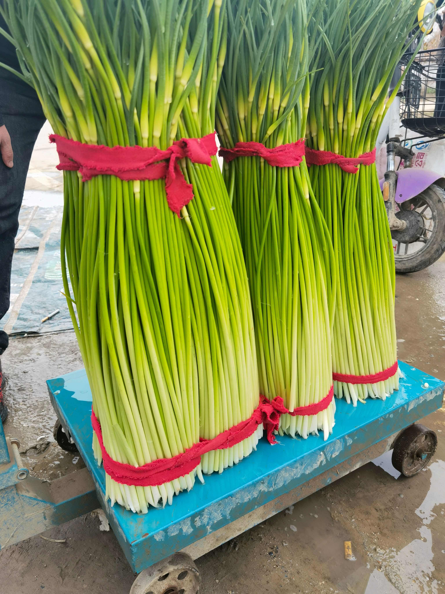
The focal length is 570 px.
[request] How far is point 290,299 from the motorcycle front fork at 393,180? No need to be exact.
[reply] approx. 1412 millimeters
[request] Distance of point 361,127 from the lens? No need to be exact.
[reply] approx. 948 millimeters
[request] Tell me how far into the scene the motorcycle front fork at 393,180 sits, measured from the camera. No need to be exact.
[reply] approx. 2136 millimeters
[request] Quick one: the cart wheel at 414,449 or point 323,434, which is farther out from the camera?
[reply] the cart wheel at 414,449
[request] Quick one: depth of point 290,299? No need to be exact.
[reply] approx. 901 millimeters
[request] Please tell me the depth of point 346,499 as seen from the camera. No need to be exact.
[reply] approx. 1115 millimeters
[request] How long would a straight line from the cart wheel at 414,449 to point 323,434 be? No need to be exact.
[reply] approx. 280 millimeters
